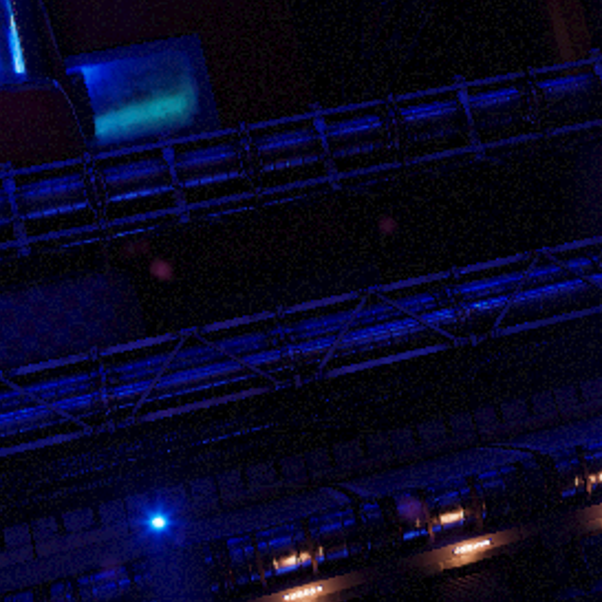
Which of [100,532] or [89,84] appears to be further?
[89,84]

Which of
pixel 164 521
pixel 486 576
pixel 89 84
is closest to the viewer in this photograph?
pixel 164 521

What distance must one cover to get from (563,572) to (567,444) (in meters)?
6.61

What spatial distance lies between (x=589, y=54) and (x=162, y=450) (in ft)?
64.6

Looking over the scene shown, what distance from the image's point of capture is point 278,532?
769 inches

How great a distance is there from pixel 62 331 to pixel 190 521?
8.29 meters

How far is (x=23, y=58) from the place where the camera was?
2534 centimetres

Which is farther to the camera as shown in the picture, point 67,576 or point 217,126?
point 217,126

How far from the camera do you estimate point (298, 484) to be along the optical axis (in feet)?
63.9

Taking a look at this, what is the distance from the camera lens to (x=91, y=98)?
33.4 metres

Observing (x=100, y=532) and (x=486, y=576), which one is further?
(x=486, y=576)

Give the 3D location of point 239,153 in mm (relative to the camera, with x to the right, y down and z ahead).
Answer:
(-2039, -4604, 23189)

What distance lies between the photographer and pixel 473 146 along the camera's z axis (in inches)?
960

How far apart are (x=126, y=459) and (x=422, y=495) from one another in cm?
846

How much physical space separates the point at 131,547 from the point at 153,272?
1589 centimetres

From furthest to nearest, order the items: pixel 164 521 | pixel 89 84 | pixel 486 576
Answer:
pixel 89 84 → pixel 486 576 → pixel 164 521

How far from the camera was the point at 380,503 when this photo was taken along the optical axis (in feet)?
65.9

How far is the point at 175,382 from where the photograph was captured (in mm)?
18186

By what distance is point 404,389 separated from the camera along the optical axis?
813 inches

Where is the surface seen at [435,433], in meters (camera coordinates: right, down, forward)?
(3.87, 3.93, 20.39)

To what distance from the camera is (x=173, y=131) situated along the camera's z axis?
33698 millimetres

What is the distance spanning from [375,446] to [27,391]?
380 inches

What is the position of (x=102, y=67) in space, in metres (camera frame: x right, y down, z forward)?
(-9.33, -10.69, 33.79)
